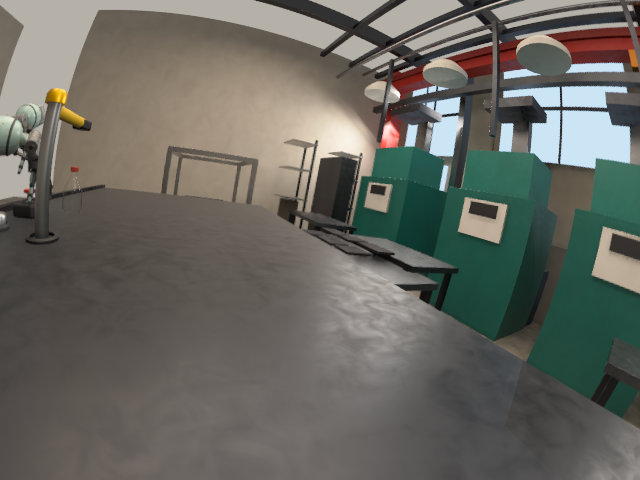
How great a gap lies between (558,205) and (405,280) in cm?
306.8

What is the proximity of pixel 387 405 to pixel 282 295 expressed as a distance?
1.036ft

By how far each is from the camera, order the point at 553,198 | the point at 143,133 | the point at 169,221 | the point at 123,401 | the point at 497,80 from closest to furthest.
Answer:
the point at 123,401, the point at 169,221, the point at 497,80, the point at 553,198, the point at 143,133

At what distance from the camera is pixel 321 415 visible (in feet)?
0.78

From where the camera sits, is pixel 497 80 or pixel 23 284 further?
pixel 497 80

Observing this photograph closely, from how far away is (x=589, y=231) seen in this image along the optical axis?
1.47 metres

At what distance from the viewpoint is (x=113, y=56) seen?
11.098ft

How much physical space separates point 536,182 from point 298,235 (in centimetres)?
262.0

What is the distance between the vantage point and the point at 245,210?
5.828 ft

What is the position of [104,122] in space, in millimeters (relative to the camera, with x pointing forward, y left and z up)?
(3715, 4079, 2224)

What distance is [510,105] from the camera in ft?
7.75

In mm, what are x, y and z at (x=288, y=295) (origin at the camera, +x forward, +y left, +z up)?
(537, 63, -111)

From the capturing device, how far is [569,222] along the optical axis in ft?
8.61

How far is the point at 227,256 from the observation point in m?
0.71

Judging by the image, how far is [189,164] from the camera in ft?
15.30

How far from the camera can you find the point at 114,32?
3203 mm

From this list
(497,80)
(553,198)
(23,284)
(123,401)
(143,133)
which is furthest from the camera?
(143,133)

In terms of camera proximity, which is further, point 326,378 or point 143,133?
point 143,133

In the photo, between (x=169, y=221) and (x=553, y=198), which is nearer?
(x=169, y=221)

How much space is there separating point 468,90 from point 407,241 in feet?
8.24

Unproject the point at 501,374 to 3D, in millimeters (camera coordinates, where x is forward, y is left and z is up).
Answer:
(335, -291, -216)

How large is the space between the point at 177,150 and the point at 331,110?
4177 mm

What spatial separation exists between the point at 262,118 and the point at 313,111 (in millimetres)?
1121
